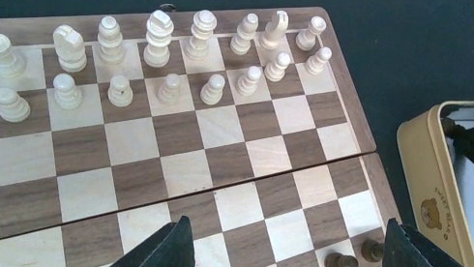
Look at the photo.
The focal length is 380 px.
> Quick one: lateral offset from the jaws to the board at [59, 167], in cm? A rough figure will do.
14 cm left
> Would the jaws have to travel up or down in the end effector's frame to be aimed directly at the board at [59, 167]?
down
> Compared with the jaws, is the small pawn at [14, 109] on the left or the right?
left
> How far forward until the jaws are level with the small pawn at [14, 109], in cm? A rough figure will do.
13 cm
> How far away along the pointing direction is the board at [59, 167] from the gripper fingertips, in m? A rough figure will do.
0.12 m
